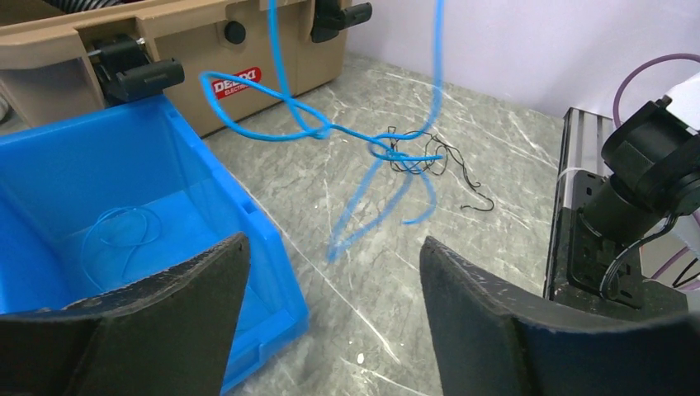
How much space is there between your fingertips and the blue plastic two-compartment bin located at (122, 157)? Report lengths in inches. 11.0
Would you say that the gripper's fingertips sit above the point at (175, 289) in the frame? yes
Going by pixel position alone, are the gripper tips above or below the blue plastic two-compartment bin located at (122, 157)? below
